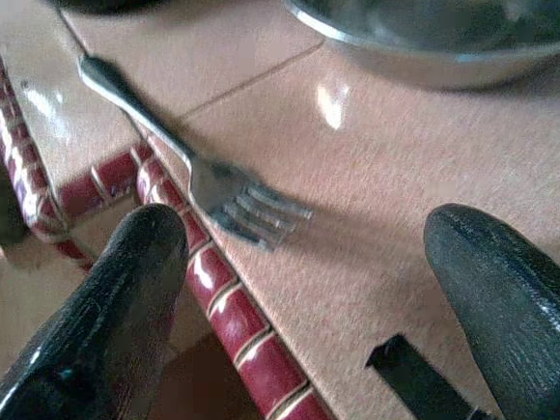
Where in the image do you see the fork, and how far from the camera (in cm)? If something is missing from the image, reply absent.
(194, 169), 16.1 cm
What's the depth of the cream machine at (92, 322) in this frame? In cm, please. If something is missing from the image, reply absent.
absent
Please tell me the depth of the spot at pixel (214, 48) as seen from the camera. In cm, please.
20.8
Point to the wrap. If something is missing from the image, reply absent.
absent
